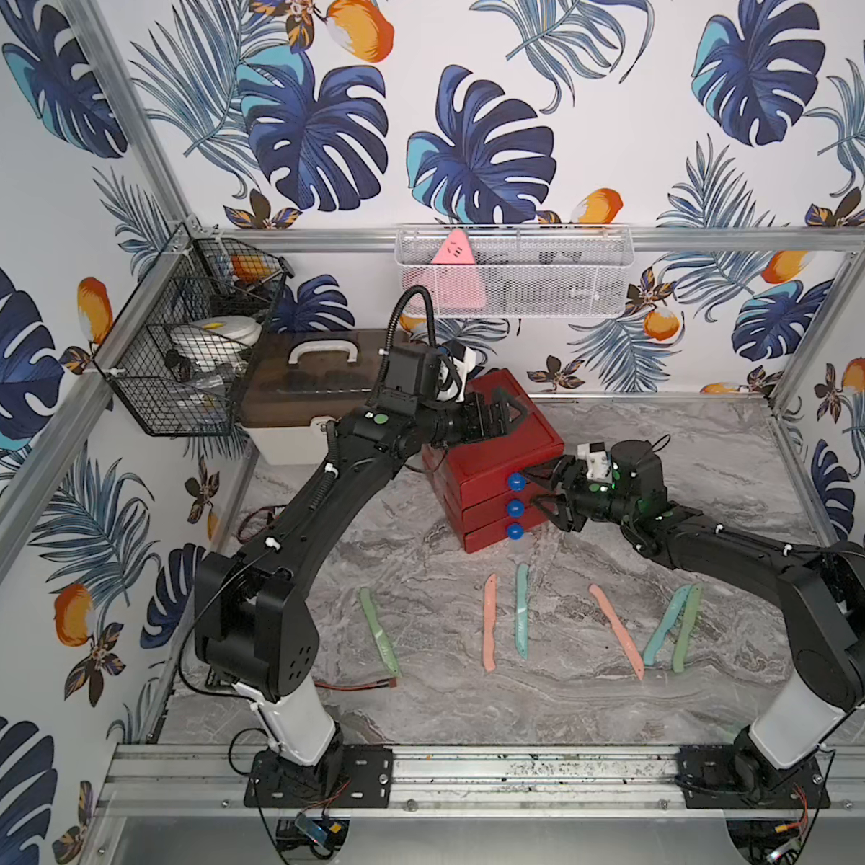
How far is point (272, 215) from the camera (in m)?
0.935
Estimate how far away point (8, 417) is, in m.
0.606
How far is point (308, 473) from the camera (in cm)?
110.5
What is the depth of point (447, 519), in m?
1.028
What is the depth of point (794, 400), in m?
1.222
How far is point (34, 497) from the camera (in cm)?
59.7
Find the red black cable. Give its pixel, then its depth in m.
(391, 682), 0.845 m
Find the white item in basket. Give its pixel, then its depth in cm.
(218, 344), 81.7 cm
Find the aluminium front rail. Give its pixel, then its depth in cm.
(133, 780), 77.5 cm
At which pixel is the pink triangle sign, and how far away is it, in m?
(456, 252), 0.901 m
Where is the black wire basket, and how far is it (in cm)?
(182, 360), 84.0 cm
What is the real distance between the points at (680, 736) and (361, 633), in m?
0.523
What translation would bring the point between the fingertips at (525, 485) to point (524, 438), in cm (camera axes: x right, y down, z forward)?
-0.2, -7.6, 0.1
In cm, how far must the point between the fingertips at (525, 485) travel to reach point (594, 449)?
12.8
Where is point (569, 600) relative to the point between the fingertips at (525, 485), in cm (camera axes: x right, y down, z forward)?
8.0, 20.3, 5.8
